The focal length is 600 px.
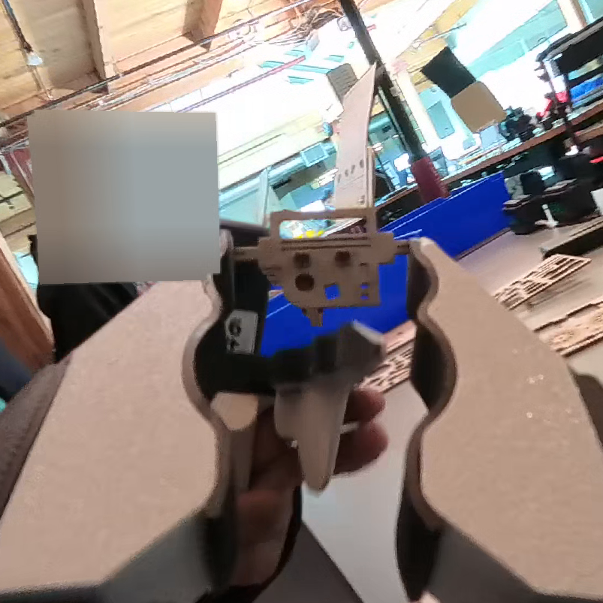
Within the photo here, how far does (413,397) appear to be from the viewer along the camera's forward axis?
1.815 feet

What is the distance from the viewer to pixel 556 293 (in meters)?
0.634

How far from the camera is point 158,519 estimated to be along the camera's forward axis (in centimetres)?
7.0

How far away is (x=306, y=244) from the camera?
14.3 centimetres

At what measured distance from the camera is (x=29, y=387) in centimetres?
9.0
